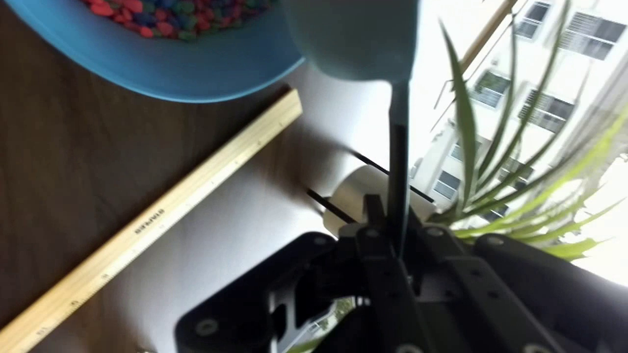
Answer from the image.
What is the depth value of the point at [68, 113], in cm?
19.1 cm
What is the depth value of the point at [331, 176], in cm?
45.3 cm
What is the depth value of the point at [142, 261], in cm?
28.9 cm
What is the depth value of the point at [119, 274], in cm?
28.0 cm
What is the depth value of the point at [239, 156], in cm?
30.2 cm
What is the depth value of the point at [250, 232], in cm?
38.4 cm
